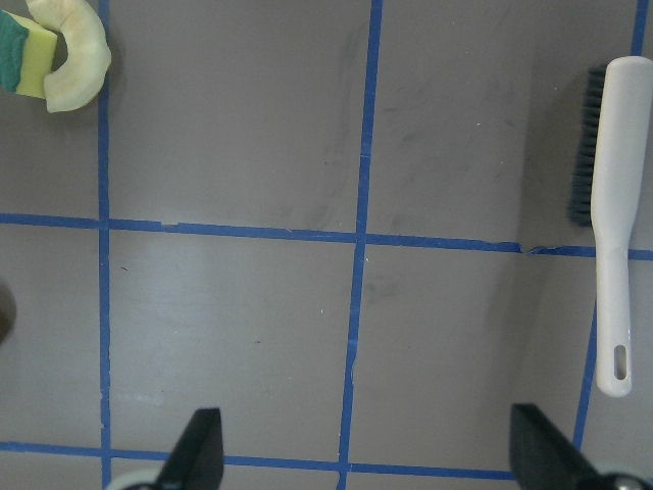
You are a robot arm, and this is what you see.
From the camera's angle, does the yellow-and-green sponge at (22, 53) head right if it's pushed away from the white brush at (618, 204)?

no

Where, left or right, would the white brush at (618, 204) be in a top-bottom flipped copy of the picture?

right

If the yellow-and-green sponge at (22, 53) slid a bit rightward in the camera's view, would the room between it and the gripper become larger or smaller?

smaller

